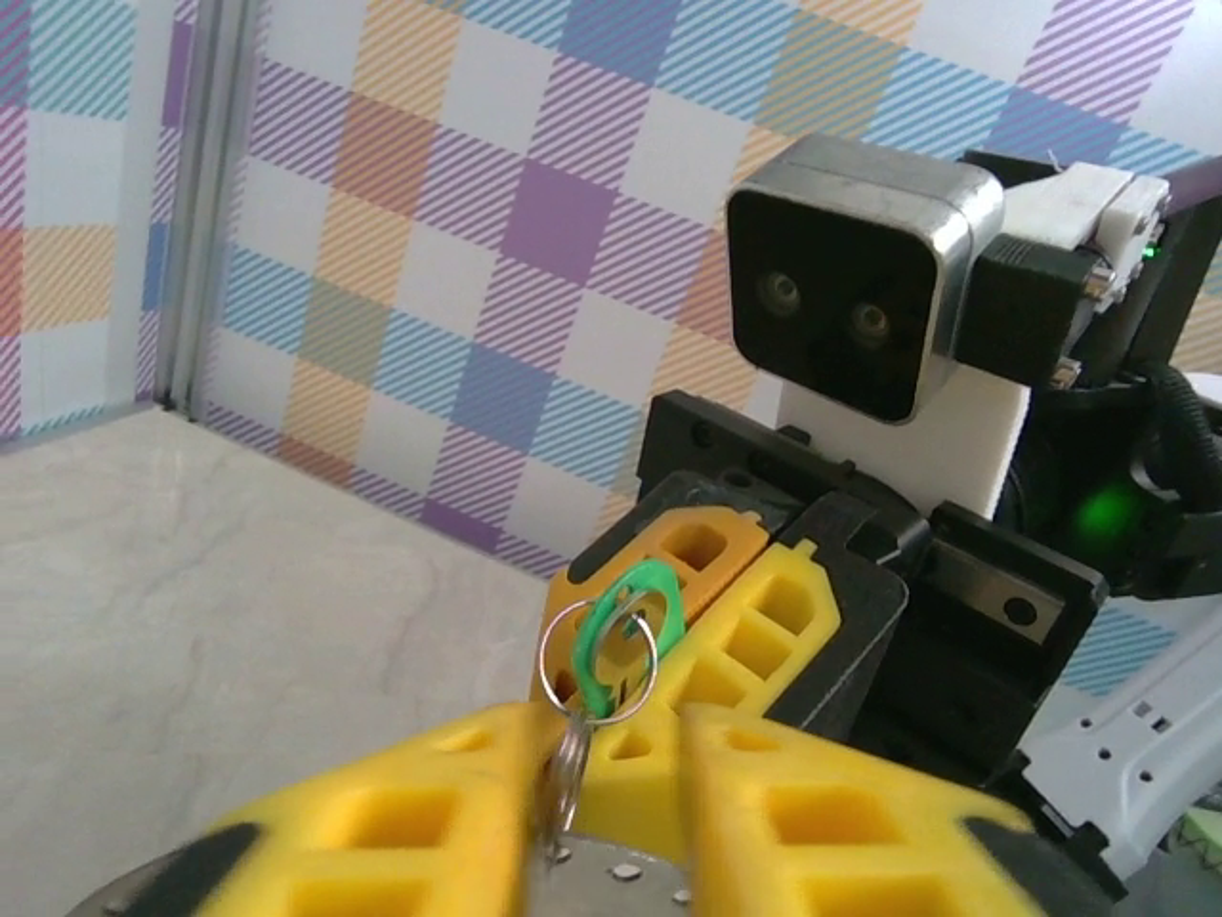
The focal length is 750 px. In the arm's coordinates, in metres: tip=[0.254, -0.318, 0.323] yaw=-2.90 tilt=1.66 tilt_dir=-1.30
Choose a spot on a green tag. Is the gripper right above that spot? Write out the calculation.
Green tag: pixel (652, 574)
Spot straight below the gripper: below the image
Gap right in the image ≈ 0.004 m
Gap up in the image ≈ 0.029 m
Image right, in the arm's axes = (cos(yaw), sin(yaw)) = (cos(-2.90), sin(-2.90)) = (-0.971, -0.239)
Image up, in the arm's axes = (-sin(yaw), cos(yaw)) = (0.239, -0.971)
Move = gap right * image right + gap up * image up = 0.004 * (-0.971, -0.239) + 0.029 * (0.239, -0.971) = (0.003, -0.029) m
Target = tip + move = (0.254, -0.318) + (0.003, -0.029) = (0.257, -0.347) m
Distance to move = sqrt(0.003^2 + (-0.029)^2) = 0.029 m
Lined up (within 0.02 m)? 0.029 >= 0.02, so no
